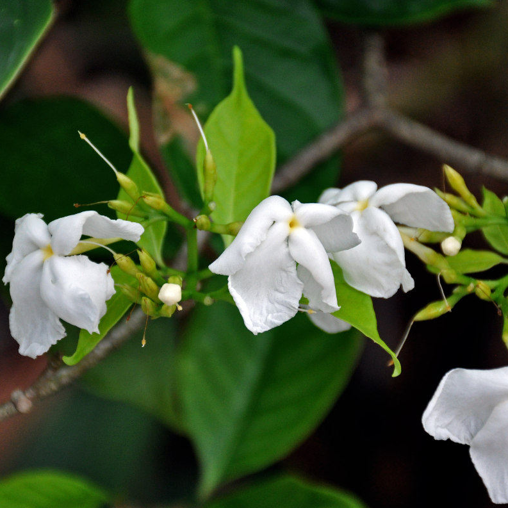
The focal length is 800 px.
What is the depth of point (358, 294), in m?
0.18
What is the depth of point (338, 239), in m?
0.17
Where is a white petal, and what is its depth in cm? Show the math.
Pixel: (267, 283)
Opposite edges: (258, 332), (277, 222)
Size in the image = √((277 - 258)² + (332 - 222)²) = 112 px
True size ≈ 2.3 cm
Depth = focal length × true size / size in the image = 800 × 2.3 / 112 = 16.4 cm
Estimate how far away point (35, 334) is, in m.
0.17
